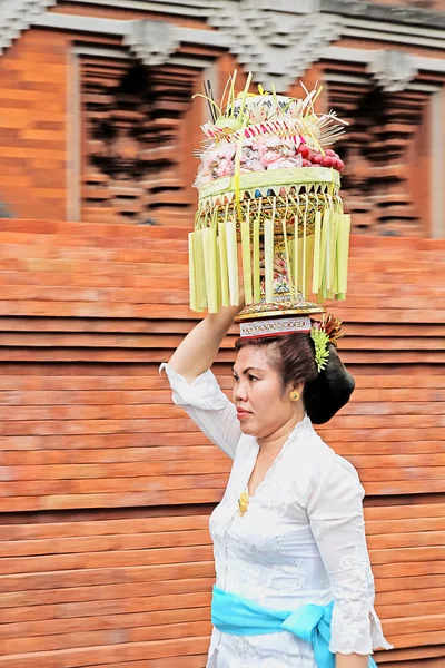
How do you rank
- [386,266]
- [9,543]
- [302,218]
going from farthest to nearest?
[386,266]
[9,543]
[302,218]

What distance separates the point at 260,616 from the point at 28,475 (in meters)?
2.48

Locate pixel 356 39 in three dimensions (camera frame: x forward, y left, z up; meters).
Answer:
(8.09, -0.57, 1.25)

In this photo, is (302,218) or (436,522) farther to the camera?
(436,522)

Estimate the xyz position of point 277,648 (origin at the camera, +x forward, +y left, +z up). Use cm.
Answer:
(430, -12, -71)

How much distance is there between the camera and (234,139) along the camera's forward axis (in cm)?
446

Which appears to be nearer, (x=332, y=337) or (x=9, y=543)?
(x=332, y=337)

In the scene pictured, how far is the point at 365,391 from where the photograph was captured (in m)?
7.76

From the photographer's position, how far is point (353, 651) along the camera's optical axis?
13.4 ft

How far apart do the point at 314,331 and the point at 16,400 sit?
2.36m

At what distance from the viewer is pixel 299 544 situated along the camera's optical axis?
4.29m

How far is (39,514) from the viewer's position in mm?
6758

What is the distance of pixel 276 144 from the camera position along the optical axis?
14.3 ft

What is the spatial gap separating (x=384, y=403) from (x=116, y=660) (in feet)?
5.58

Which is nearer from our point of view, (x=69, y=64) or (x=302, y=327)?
(x=302, y=327)

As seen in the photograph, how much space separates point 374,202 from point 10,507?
260 centimetres

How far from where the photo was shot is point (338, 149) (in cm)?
837

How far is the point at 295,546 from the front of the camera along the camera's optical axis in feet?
14.0

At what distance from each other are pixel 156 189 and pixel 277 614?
3.54 meters

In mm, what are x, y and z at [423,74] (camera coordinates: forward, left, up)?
(8391, -882, 1141)

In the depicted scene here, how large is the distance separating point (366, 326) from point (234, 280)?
352 centimetres

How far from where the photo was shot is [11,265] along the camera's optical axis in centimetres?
662

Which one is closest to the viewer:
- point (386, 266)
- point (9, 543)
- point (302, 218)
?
point (302, 218)
